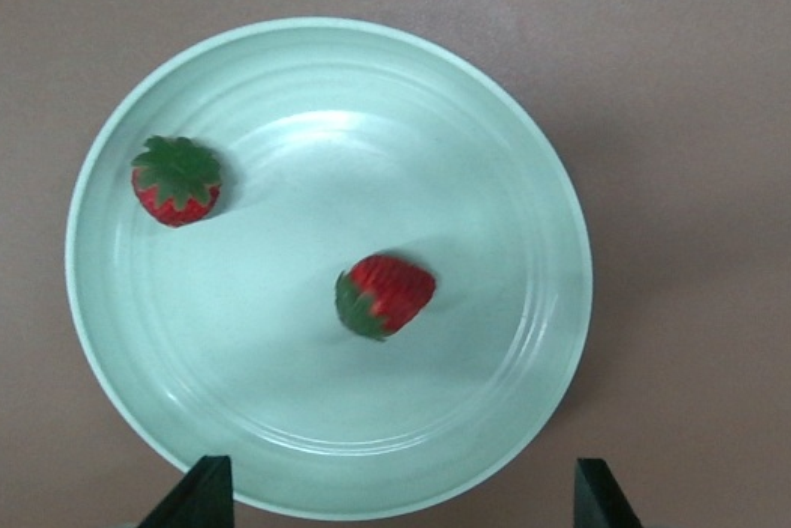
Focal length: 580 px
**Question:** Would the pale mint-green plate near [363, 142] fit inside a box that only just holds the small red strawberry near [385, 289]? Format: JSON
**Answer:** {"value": "no"}

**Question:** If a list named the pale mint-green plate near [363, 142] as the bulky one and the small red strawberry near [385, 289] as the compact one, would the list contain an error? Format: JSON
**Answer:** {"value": "no"}

